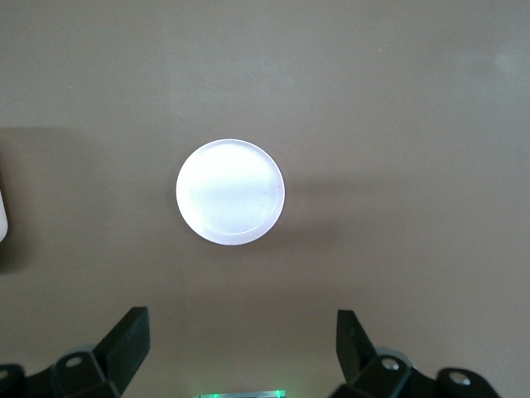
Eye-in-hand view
How far ahead of your fingertips is the plate at <230, 188>, counting only the way the gripper faces?
(1) 2.556 meters
(2) 0.749 meters
(3) 0.406 meters
(4) 1.384 meters
-> (3)
For a straight-on approach to the plate at <230, 188>, what lateral and vertical repositioning does the gripper need first?
(1) right: 0.049 meters, up: 0.034 meters
(2) left: 0.049 meters, down: 0.034 meters
(3) right: 0.049 meters, down: 0.034 meters
(4) left: 0.049 meters, up: 0.034 meters
-> (4)
